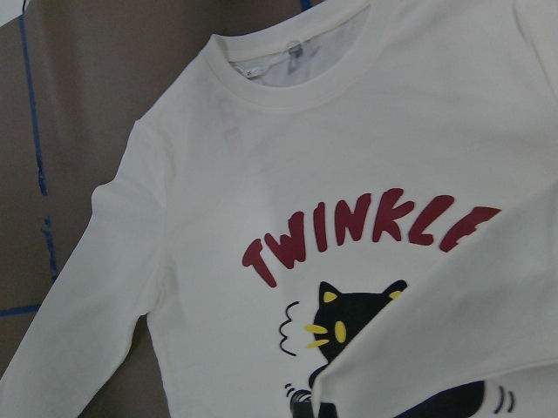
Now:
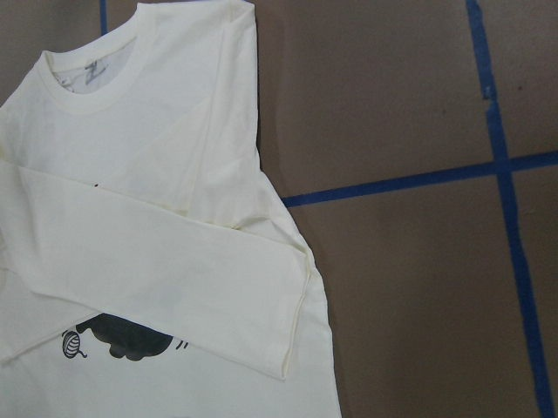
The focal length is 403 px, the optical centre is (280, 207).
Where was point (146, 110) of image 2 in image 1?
[396, 102]
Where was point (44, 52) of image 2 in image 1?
[213, 36]
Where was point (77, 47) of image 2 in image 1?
[265, 27]
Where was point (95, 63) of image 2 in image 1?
[302, 45]
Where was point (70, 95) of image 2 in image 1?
[263, 89]
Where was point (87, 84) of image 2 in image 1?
[290, 73]
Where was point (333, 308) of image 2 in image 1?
out of view
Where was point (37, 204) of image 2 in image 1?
[225, 230]
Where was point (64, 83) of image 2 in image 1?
[250, 74]
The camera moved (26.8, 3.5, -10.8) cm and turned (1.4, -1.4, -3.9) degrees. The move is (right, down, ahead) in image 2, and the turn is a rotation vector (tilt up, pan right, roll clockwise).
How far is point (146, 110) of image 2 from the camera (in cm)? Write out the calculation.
Same point in image 1: (396, 102)
Lens distortion: small
Corrected for the turn = (396, 102) rotated by (-1.4, 1.4, 3.9) degrees = (413, 120)
Shift in x = 413 - 146 = 267 px
Pixels from centre = 413 - 280 = 133 px
Depth = (focal length × move right - pixels from centre × move ahead) / shift = (403 × 26.8 - 133 × (-10.8)) / 267 = (10800.4 - (-1436.4)) / 267 = 12236.8 / 267 = 45.8 cm
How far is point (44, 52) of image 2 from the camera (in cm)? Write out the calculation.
Same point in image 1: (213, 36)
Lens distortion: small
Corrected for the turn = (213, 36) rotated by (-1.4, 1.4, 3.9) degrees = (235, 44)
Shift in x = 235 - 44 = 191 px
Pixels from centre = 235 - 280 = -45 px
Depth = (focal length × move right - pixels from centre × move ahead) / shift = (403 × 26.8 - (-45) × (-10.8)) / 191 = (10800.4 - 486) / 191 = 10314.4 / 191 = 54.0 cm
